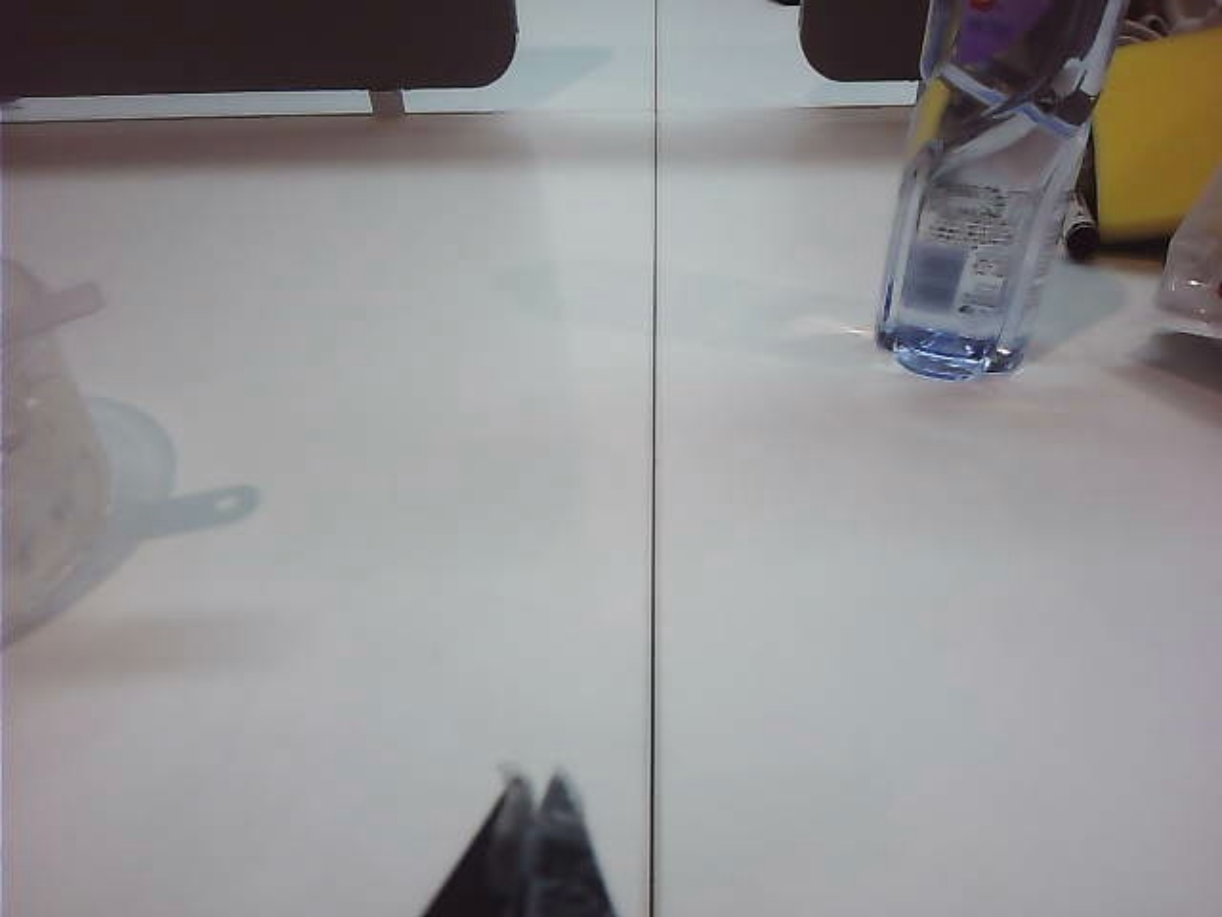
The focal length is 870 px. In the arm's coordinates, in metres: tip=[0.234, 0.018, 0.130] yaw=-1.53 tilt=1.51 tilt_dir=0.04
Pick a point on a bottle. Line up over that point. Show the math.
Bottle: at (1012, 67)
Spot straight below the gripper: below the picture
Gap right in the picture ≈ 0.136 m
Gap up in the picture ≈ 0.263 m
Picture right, in the arm's axes = (cos(yaw), sin(yaw)) = (cos(-1.53), sin(-1.53)) = (0.041, -0.999)
Picture up, in the arm's axes = (-sin(yaw), cos(yaw)) = (0.999, 0.041)
Move = gap right * picture right + gap up * picture up = 0.136 * (0.041, -0.999) + 0.263 * (0.999, 0.041) = (0.268, -0.125) m
Target = tip + move = (0.234, 0.018) + (0.268, -0.125) = (0.502, -0.107) m
Length of the move = sqrt(0.268^2 + (-0.125)^2) = 0.296 m
Lined up to begin with (within 0.02 m)? 0.296 >= 0.02, so no
